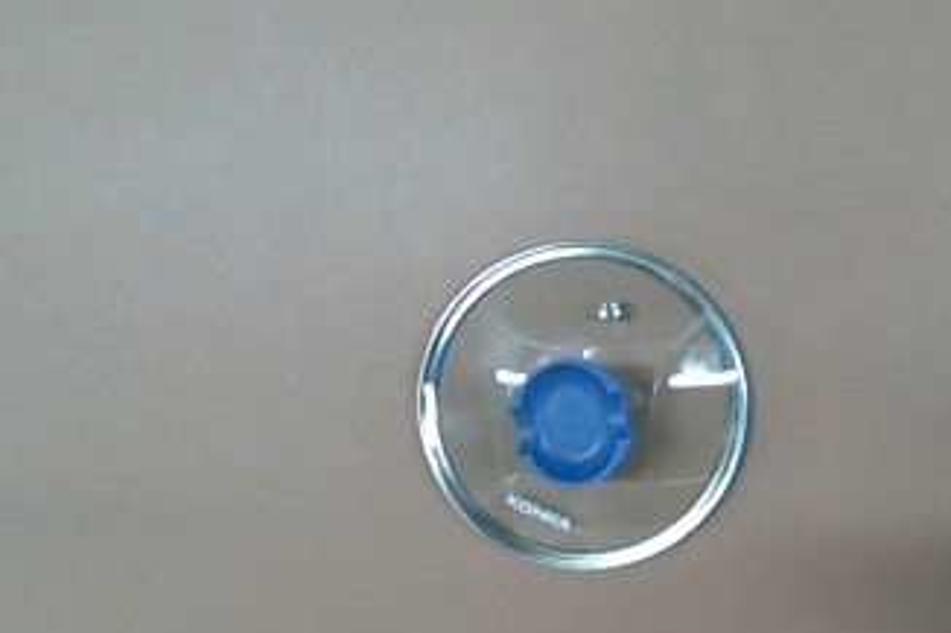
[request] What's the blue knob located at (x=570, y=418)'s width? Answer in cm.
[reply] Probably around 5.8 centimeters.
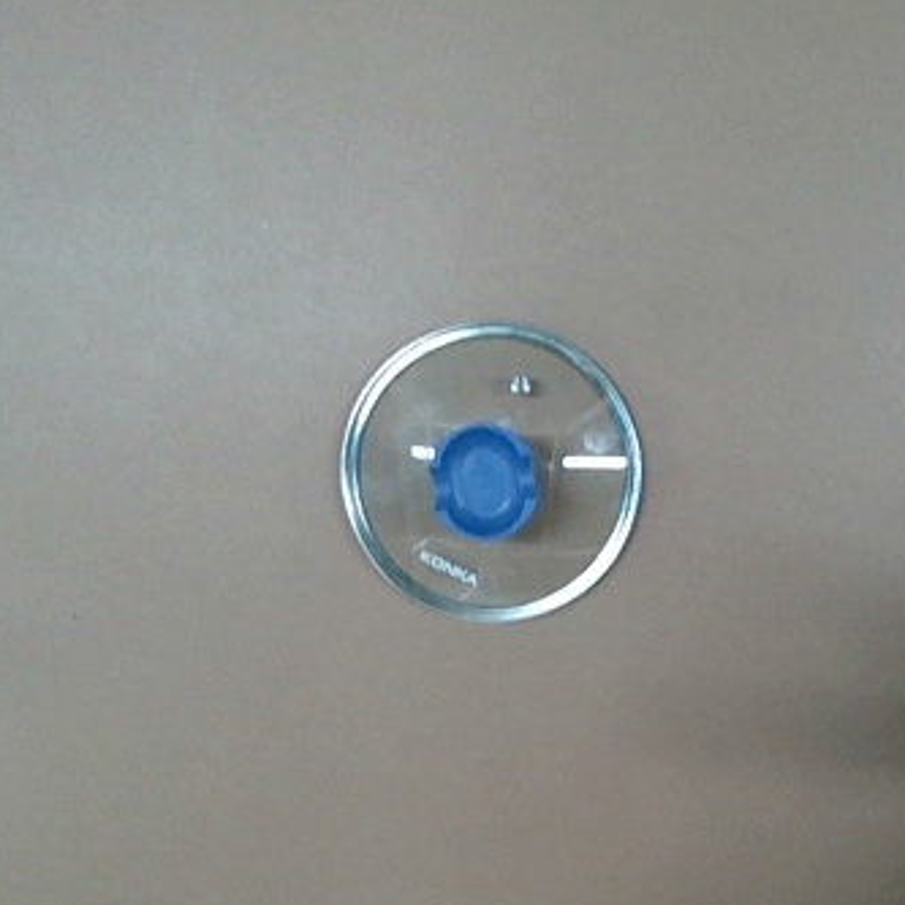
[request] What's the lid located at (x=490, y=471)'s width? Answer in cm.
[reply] Probably around 17.2 centimeters.
